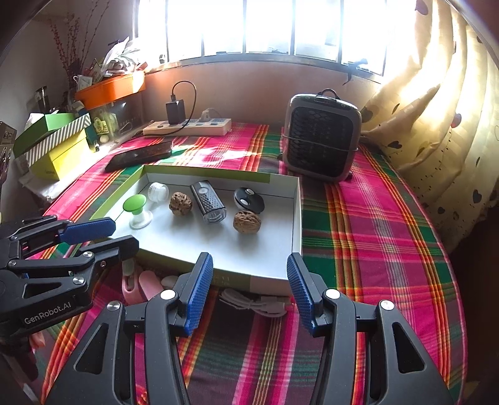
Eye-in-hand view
(1) From the viewpoint of someone looking out from the camera, is the black phone on their right or left?
Solution: left
(2) Would a depth camera at this viewpoint give the black phone a lesser depth reading than the shallow white box lid?
Solution: no
(3) Suppose the robot picks up the grey fan heater, then the black phone. Which way does its hand move between the picks, right or left?
Solution: left
(4) Two claims: the charger is to the left of the grey fan heater, or the charger is to the right of the grey fan heater, from the camera's view. Which direction appears in the true claim: right or left?
Solution: left
(5) Which is nearer to bumping into the top border of the picture: the grey fan heater or the shallow white box lid?
Solution: the grey fan heater
